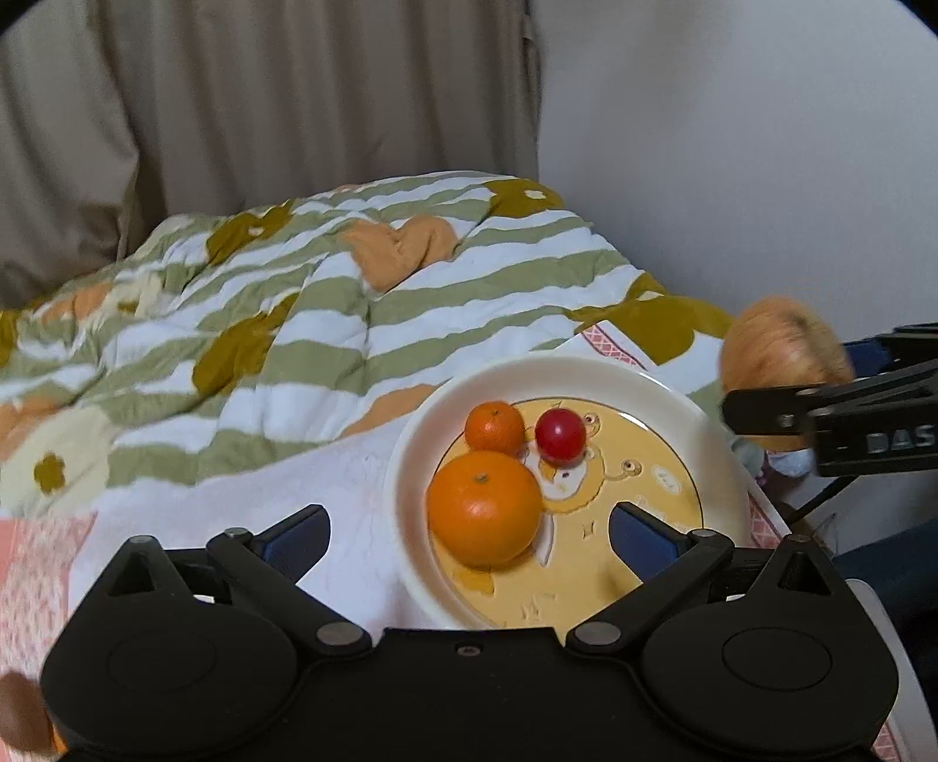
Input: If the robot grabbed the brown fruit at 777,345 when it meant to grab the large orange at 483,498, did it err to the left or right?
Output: right
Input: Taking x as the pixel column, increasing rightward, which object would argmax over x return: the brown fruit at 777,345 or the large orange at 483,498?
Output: the brown fruit
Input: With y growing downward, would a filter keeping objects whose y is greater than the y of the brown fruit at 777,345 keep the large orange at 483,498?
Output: yes
